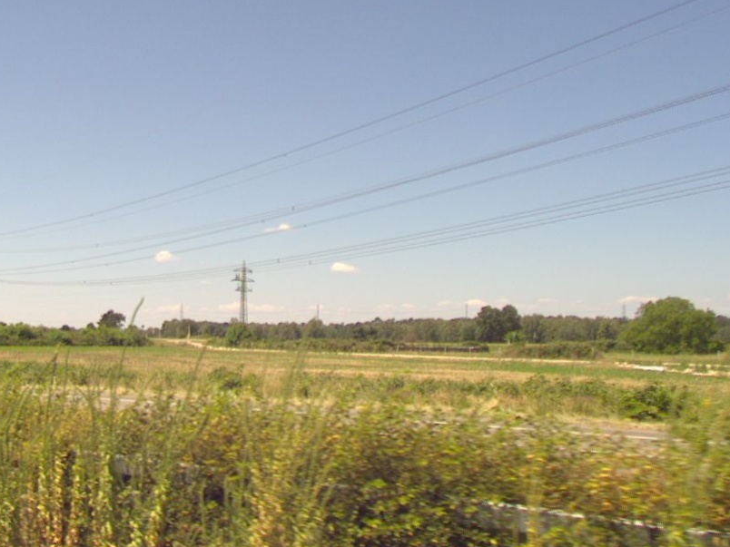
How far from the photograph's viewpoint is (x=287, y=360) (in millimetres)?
3370

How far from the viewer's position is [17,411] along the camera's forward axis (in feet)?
18.7

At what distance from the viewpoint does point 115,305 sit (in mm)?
4099

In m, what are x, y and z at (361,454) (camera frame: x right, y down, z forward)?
(-0.07, 2.44, 12.81)

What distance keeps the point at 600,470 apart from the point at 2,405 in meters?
3.60

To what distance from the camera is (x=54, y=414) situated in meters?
5.79

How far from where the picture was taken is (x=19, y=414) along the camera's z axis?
5970 millimetres

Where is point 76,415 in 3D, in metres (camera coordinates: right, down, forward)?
(-1.91, 0.92, 5.79)

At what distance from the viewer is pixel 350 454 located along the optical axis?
12489 millimetres

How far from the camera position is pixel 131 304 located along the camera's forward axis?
416cm

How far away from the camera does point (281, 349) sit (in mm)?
3649

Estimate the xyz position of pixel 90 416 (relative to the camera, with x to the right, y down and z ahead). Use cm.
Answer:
(-181, 93, 579)

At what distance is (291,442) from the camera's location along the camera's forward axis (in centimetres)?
1434
